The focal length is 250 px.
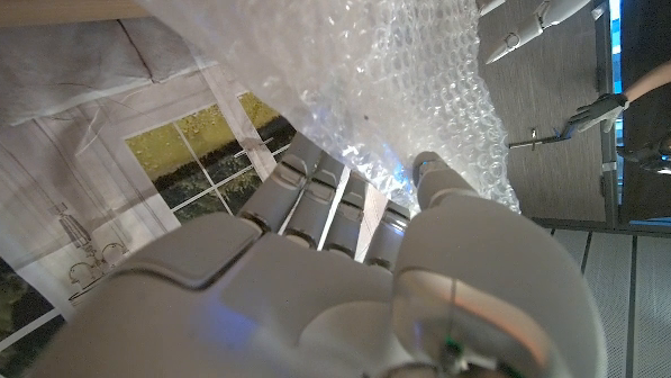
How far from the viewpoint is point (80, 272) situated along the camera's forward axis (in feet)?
1.281

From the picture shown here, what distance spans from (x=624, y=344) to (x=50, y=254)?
1876mm

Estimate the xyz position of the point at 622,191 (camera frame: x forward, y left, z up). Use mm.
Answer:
(1466, -1786, -16)

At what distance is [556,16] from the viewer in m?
0.263

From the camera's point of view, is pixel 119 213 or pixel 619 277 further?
pixel 619 277

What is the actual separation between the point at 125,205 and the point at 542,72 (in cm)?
210.3

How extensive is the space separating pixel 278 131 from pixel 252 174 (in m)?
0.100

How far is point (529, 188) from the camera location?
1.835 m

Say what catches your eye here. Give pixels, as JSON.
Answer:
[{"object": "wrap", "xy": [410, 72]}]

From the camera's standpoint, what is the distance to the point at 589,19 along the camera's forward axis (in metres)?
1.285

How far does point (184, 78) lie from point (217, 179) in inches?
6.72

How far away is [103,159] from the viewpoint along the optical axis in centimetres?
40.2

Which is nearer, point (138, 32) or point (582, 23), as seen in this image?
point (138, 32)

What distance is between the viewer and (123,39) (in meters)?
0.416

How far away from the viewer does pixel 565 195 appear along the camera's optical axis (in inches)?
66.03

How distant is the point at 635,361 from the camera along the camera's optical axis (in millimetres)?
964

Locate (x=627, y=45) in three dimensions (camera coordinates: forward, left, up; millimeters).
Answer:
(1223, -1504, 681)

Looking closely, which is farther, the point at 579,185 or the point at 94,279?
the point at 579,185
